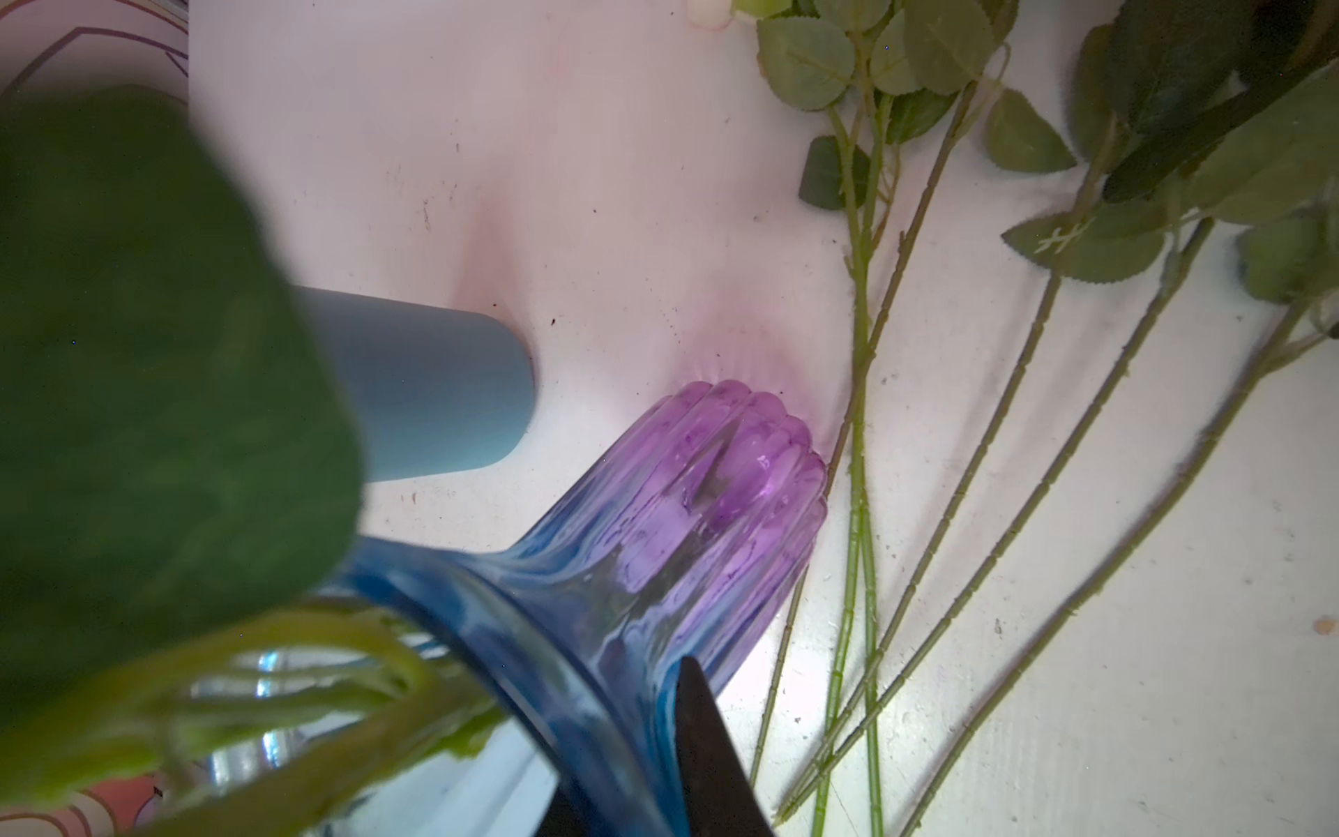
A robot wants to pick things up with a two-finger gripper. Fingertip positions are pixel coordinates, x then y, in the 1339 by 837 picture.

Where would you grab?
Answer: [[987, 500], [1047, 532]]

